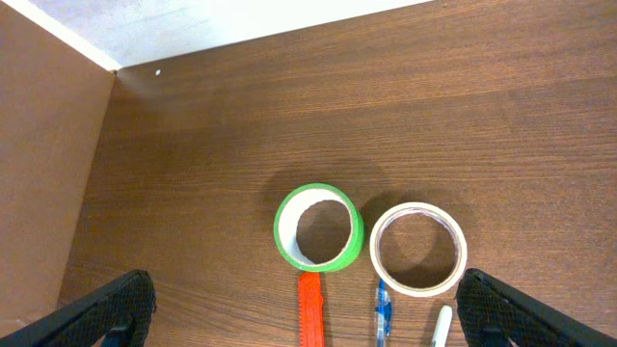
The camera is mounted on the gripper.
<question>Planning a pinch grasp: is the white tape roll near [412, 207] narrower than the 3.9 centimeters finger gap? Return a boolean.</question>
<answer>false</answer>
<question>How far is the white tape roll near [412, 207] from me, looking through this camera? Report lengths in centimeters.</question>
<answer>32.4 centimeters or so.</answer>
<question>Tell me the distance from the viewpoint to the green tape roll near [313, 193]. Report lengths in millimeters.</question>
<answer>Maybe 348 millimeters.</answer>
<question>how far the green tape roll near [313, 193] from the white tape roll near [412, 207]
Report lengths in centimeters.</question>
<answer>Somewhere around 10.5 centimeters.</answer>
